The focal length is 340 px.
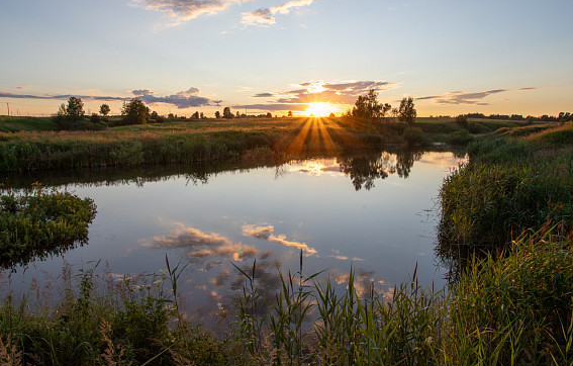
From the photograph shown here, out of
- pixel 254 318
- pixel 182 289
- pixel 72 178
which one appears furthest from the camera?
pixel 72 178

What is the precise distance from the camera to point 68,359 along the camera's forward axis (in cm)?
390

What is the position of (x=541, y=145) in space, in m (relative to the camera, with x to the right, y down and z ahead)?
(16.12, -2.41, 22.38)

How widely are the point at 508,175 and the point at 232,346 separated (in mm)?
9538

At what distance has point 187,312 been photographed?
19.4 ft

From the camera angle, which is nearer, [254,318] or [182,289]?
[254,318]

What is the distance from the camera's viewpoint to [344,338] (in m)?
3.66

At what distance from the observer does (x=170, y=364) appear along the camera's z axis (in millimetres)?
4047

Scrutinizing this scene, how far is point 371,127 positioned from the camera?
61972 millimetres

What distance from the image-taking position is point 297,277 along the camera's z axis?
301 inches

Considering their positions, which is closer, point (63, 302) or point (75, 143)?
point (63, 302)

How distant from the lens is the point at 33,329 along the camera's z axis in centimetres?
411

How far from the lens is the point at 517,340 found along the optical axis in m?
3.04

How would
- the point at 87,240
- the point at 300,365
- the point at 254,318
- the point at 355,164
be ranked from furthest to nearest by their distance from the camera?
1. the point at 355,164
2. the point at 87,240
3. the point at 254,318
4. the point at 300,365

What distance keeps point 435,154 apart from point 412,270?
37588mm

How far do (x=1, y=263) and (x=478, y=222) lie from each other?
11.9 metres

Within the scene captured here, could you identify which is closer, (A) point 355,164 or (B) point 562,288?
(B) point 562,288

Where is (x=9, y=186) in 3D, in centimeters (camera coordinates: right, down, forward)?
(-1393, 17, 1680)

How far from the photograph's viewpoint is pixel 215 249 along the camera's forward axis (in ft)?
30.6

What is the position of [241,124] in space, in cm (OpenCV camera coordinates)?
(-906, -1150, 6762)

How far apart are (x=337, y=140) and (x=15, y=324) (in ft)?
151

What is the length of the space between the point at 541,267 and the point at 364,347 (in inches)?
88.2

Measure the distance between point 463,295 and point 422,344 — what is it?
52.6 inches
